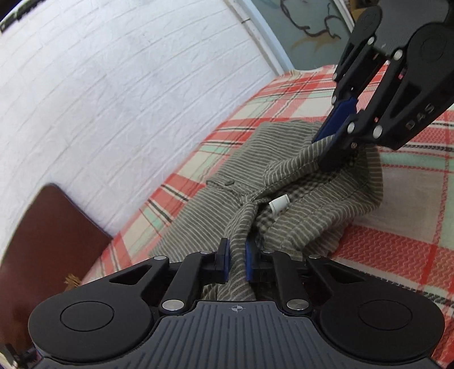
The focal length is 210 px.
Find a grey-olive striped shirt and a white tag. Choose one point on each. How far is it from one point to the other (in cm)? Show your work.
Grey-olive striped shirt: at (224, 167), depth ≈ 26.1 cm
White tag: at (278, 205), depth ≈ 15.1 cm
Gap across the image ≈ 5.9 cm
Depth gap = 26.1 - 15.1 = 11.0 cm
Straight-line distance = sqrt(gap across the image^2 + depth gap^2) = sqrt(5.9^2 + 11.0^2) = 12.5 cm
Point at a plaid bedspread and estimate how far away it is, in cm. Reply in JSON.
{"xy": [397, 250], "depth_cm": 12.4}
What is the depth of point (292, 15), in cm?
69.7
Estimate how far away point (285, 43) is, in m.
0.70
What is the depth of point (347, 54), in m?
0.13
